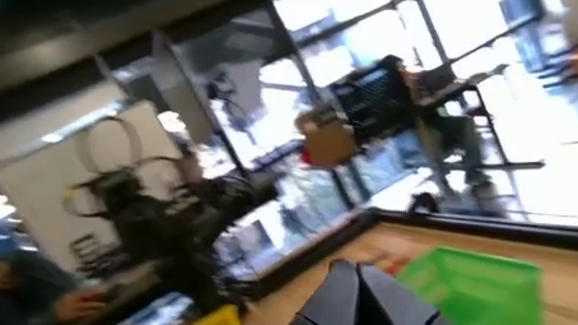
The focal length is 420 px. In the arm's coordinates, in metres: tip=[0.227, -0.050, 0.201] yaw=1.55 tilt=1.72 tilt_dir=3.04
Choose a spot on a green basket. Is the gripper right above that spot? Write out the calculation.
Green basket: pixel (481, 288)
Spot straight below the gripper: below the image
Error right in the image ≈ 0.083 m
Error up in the image ≈ 0.306 m
Image right, in the arm's axes = (cos(yaw), sin(yaw)) = (cos(1.55), sin(1.55)) = (0.021, 1.000)
Image up, in the arm's axes = (-sin(yaw), cos(yaw)) = (-1.000, 0.021)
Move = error right · image right + error up · image up = 0.083 · (0.021, 1.000) + 0.306 · (-1.000, 0.021) = (-0.304, 0.089) m
New position = tip + move = (0.227, -0.050) + (-0.304, 0.089) = (-0.077, 0.039) m
Distance to move = √((-0.304)² + 0.089²) = 0.317 m
Lined up (within 0.02 m)? 0.317 ≥ 0.02, so no
